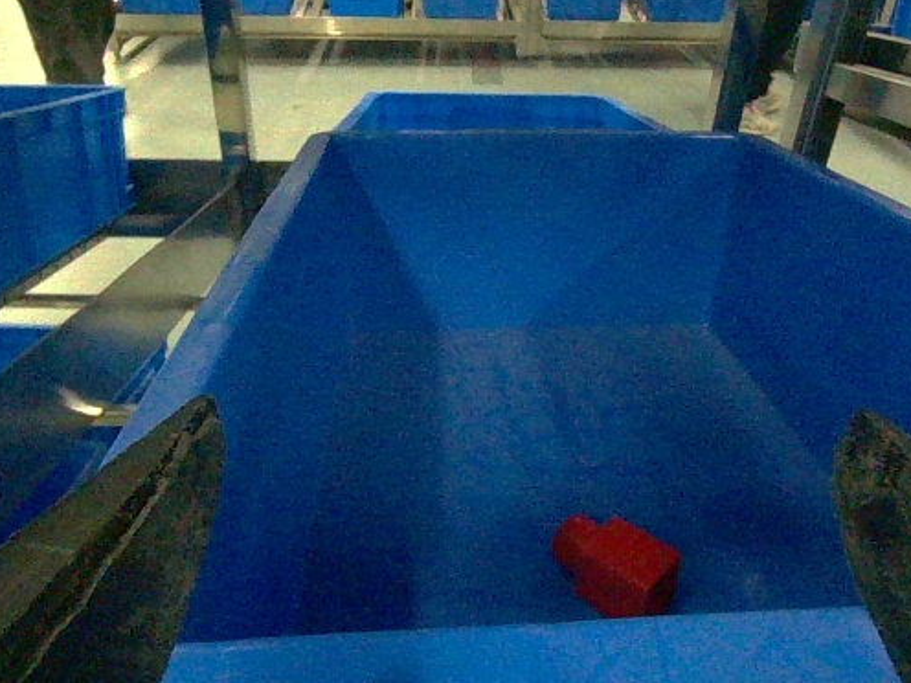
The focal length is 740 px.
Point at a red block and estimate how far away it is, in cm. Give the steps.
Location: (627, 571)
Endpoints: (556, 533), (670, 600)
Size in pixels = sqrt((670 - 556)^2 + (600 - 533)^2) = 132 px
True size ≈ 6.1 cm
Distance from the camera = focal length * true size / size in pixels = 740 * 6.1 / 132 = 34.2 cm
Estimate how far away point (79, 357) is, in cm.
54.4
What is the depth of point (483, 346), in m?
0.59
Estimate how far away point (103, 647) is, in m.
0.07
